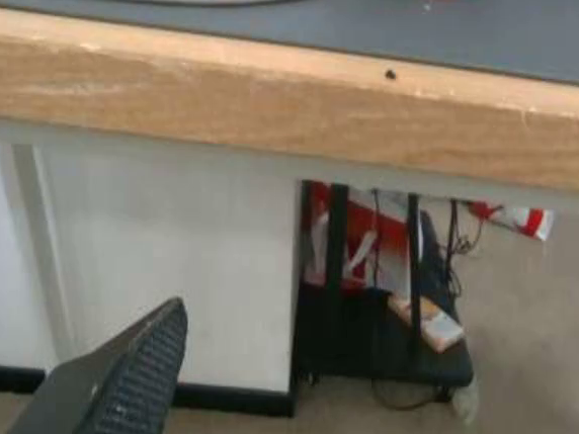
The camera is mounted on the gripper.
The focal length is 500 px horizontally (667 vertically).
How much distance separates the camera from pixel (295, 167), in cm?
17.9 cm
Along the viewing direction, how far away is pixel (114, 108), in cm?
17.4 cm
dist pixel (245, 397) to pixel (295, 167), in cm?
95.4 cm
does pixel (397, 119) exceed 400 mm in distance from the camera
Nope
